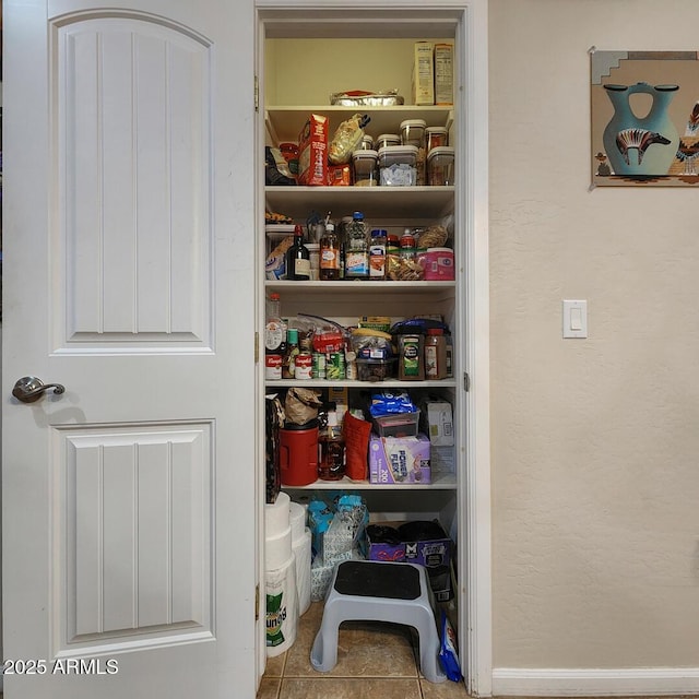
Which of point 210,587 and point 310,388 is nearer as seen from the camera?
point 210,587

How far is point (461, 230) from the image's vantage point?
3.97 feet

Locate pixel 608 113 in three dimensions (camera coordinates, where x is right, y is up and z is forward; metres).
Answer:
(0.78, 0.71, 1.15)

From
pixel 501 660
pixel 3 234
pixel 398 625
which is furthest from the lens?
pixel 398 625

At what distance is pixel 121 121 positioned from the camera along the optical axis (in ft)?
3.38

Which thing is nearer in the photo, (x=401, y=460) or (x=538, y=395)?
(x=538, y=395)

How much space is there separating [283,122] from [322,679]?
217cm

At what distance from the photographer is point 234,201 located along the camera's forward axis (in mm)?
1071

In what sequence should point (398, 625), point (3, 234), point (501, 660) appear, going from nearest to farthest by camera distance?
1. point (3, 234)
2. point (501, 660)
3. point (398, 625)

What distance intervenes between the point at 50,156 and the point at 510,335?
1.38 m

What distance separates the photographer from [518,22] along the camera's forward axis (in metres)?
1.16

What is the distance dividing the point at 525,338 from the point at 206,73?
3.95 feet

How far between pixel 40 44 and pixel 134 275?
64 centimetres

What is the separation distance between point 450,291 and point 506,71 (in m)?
0.75

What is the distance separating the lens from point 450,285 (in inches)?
58.2

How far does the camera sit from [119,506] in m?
1.04

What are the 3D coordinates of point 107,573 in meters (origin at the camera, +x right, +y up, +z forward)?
(-0.66, -0.61, 1.04)

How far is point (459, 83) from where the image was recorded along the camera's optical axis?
1.21m

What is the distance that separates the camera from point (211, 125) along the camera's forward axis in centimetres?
107

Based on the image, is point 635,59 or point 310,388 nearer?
point 635,59

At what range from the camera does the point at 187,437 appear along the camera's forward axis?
3.53 feet

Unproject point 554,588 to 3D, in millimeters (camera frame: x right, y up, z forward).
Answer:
(632, -737, 1180)

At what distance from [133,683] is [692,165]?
7.22 ft
